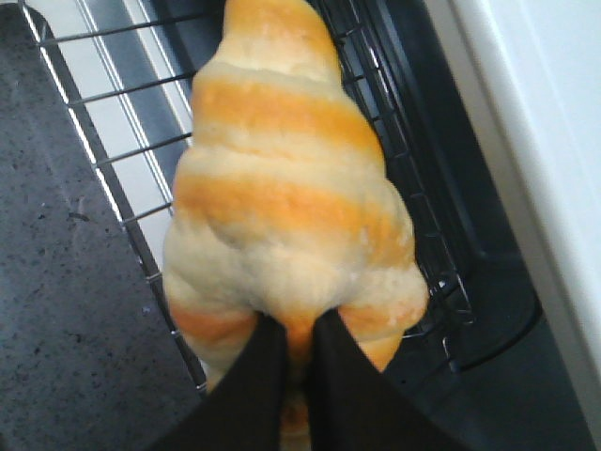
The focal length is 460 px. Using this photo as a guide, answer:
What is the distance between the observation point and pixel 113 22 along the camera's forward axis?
0.221 metres

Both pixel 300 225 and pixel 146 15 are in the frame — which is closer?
pixel 300 225

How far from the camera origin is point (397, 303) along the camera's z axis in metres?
0.122

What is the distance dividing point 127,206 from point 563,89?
18.3cm

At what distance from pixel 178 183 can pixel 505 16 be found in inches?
3.52

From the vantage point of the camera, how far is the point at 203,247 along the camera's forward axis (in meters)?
0.109

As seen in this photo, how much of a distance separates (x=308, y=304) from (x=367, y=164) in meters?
0.043

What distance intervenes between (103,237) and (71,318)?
4.0cm

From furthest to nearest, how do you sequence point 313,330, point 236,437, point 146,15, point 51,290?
point 146,15 → point 51,290 → point 313,330 → point 236,437

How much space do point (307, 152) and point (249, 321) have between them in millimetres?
43

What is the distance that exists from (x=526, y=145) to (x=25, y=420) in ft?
0.716

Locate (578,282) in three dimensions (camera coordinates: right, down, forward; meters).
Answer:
(0.067, 0.016, 0.113)

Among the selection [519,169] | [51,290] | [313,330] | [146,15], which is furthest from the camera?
[146,15]

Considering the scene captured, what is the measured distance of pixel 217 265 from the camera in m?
0.107

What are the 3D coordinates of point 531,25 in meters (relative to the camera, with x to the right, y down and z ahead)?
(0.059, -0.049, 0.119)

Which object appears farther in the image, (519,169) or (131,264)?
(131,264)

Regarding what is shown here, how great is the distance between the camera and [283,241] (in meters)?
0.104

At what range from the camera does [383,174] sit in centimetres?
12.8

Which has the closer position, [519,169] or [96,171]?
[519,169]

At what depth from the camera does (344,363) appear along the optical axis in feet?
0.280

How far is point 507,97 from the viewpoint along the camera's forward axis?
117 mm

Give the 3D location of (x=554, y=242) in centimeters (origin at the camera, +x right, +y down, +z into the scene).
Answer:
(6.4, 0.7, 11.8)

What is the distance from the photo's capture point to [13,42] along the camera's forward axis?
218 mm
